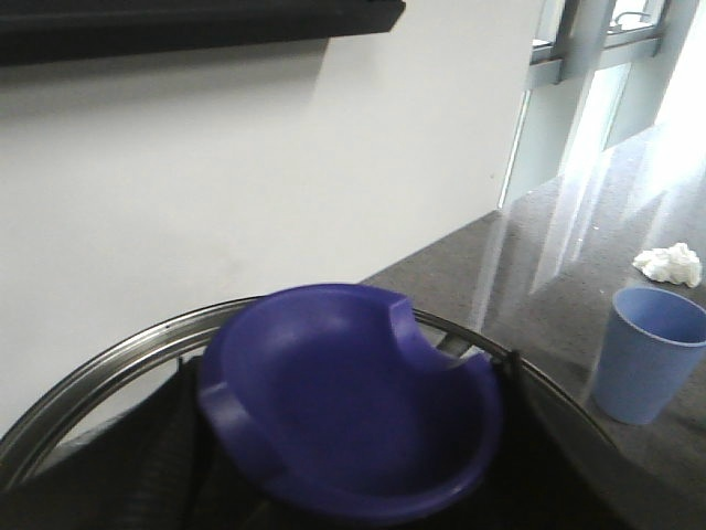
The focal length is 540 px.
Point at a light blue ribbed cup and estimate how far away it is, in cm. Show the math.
Position in the image: (635, 356)
Endpoints: (636, 423), (667, 290)
Apparent size = sqrt((667 - 636)^2 + (423 - 290)^2) = 137 px
True size: about 11.6 cm
Depth = focal length * true size / apparent size = 540 * 11.6 / 137 = 45.7 cm
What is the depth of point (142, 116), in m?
0.384
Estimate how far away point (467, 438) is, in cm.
9.5
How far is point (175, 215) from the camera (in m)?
0.432
